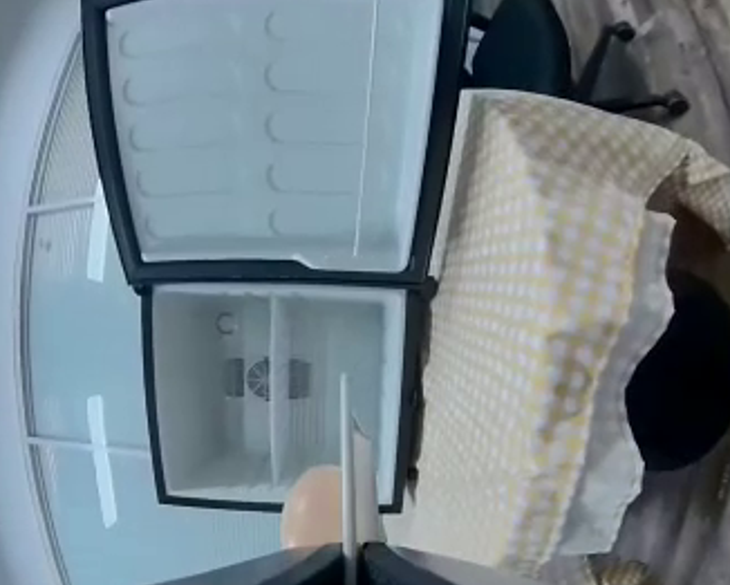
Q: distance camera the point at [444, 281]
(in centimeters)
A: It's about 51.0 cm away.
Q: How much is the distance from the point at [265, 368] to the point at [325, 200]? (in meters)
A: It's about 0.427 m.
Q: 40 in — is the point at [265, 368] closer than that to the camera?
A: yes
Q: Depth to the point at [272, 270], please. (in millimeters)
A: 483 mm, roughly.
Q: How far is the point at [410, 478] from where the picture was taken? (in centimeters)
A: Estimated at 55.3 cm.
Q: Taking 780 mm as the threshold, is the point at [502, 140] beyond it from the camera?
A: no
